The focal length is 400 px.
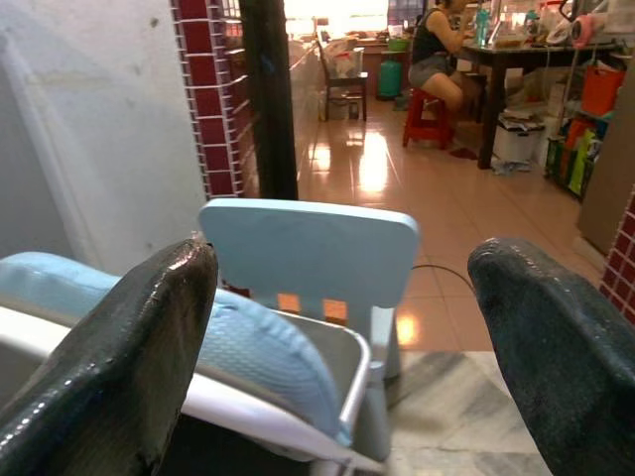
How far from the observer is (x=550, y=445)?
73mm

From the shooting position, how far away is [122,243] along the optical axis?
90.1cm

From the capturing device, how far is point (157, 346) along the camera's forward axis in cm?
6.6

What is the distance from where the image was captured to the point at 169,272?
76 mm

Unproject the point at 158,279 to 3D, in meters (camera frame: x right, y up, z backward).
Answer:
(-0.029, -0.008, -0.073)

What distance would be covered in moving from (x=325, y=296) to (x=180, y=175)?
382mm

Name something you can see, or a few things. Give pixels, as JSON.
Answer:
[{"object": "red stool", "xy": [426, 113]}, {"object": "light blue plastic chair", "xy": [308, 248]}]

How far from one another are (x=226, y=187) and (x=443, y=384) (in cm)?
78.7

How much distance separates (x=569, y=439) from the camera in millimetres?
68

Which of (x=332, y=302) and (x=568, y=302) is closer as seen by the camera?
(x=568, y=302)

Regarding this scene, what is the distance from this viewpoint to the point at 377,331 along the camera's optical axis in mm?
788

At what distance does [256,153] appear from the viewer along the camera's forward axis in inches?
35.90

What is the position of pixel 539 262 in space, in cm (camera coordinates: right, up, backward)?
(4.5, -0.6, -8.1)

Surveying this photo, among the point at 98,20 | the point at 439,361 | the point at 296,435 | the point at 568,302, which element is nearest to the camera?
the point at 568,302

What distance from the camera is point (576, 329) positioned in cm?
6.5

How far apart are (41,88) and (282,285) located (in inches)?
22.76

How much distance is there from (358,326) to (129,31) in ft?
2.15

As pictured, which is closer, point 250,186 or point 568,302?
point 568,302
